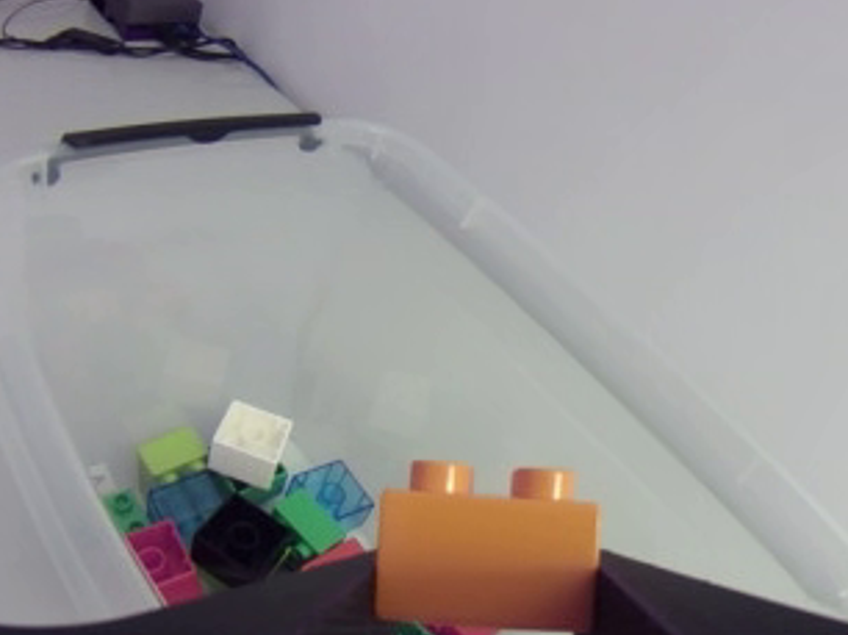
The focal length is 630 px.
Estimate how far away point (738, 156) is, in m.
0.414
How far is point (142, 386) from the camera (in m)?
0.245
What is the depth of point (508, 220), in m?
0.236
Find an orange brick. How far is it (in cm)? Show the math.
Position in the image: (489, 553)
Opposite edges: (378, 540), (600, 554)
Apparent span = sqrt((600 - 378)^2 + (554 - 540)^2) = 222 px
Actual span ≈ 3.0 cm
Depth = focal length * actual span / apparent span = 630 * 3.0 / 222 = 8.5 cm
